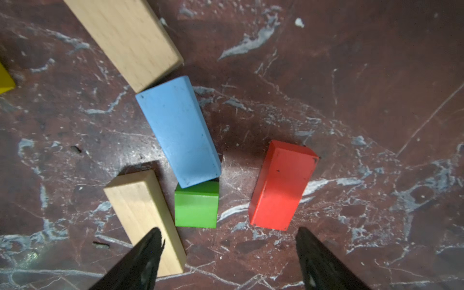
(1) Forward distance along the gripper's pointing direction, fingertips to the loose red block at (281,185)? Round it.
Solution: About 1 in.
(2) How big a vertical shift, in the tool frame, aims the gripper at the loose blue block at (178,133)? Round it.
Solution: Nudge it 2 in up.
(3) sideways move needed to align with the green cube? Round it.
Solution: 1 in left or so.
(4) With 0.5 in more along my pointing direction, would I still be short of the loose blue block at (178,133)?
Solution: Yes
(5) On which side, left or right, of the fingers is the loose blue block at (178,133)?
Solution: From what I can see, left.
(6) is it lined up with the loose red block at (281,185) within 0.7 in or not
Solution: No
(7) I'd like the distance from the camera to the green cube. Round it.
Solution: Around 4 in.
